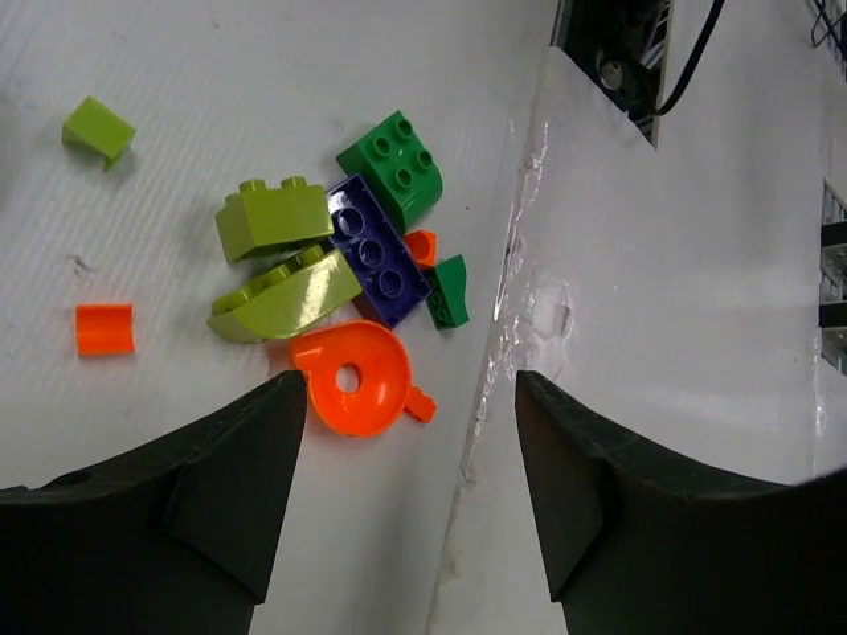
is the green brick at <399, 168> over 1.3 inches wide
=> yes
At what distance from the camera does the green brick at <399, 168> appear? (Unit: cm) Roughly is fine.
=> about 22 centimeters
